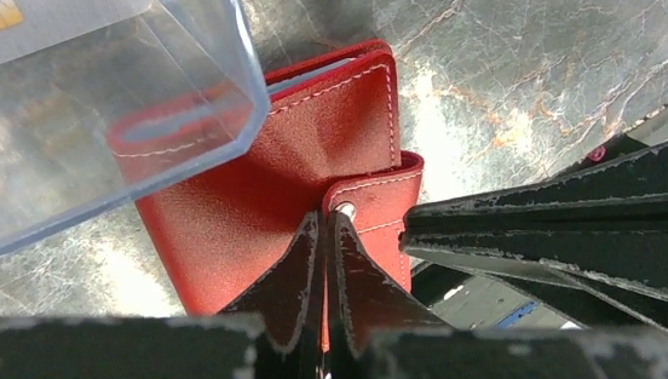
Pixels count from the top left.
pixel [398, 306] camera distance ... 0.08 m
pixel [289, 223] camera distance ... 0.15 m
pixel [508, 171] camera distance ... 0.22 m
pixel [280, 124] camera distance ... 0.13 m
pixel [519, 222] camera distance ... 0.12 m
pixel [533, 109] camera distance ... 0.20 m
